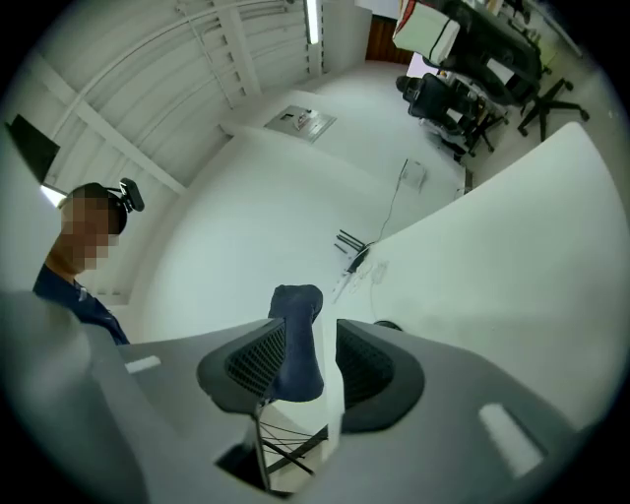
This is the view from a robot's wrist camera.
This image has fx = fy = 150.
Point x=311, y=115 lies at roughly 122.1 cm from the camera.
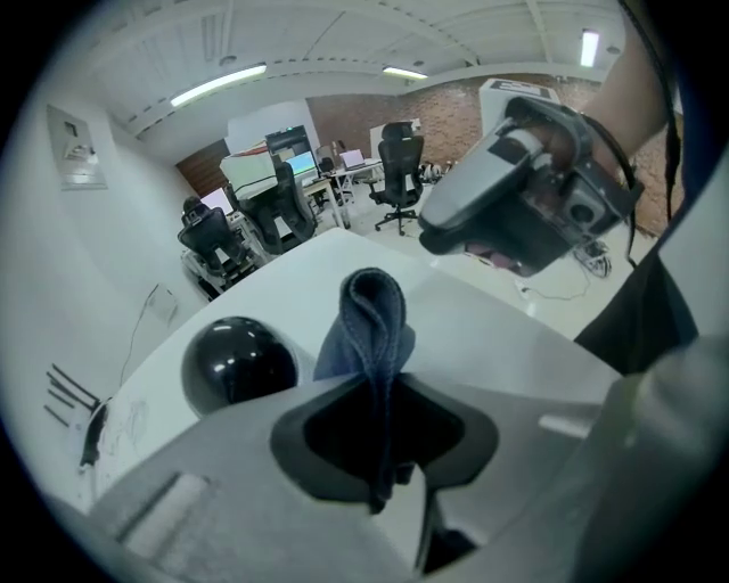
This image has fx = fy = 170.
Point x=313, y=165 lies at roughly 185.8 cm from the camera.
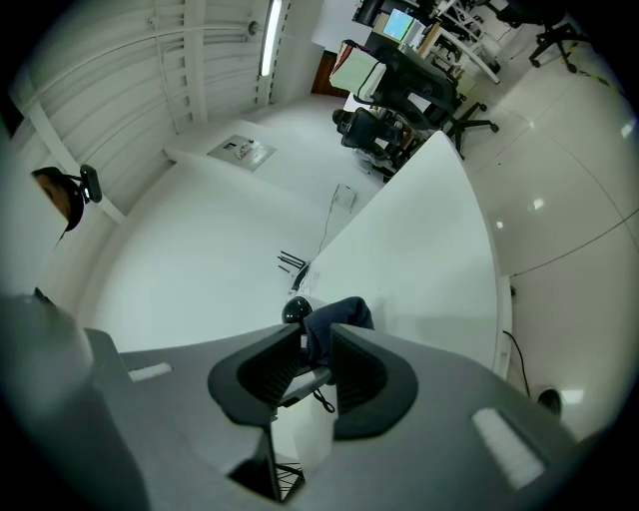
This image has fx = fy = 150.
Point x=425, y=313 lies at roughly 12.0 cm from the camera.
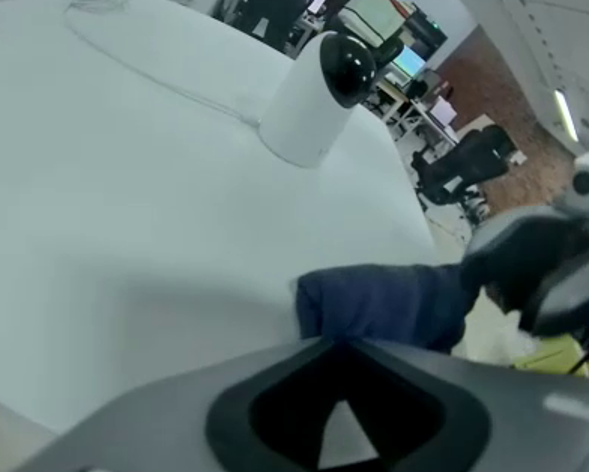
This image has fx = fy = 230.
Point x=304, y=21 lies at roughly 159.1 cm from the camera.
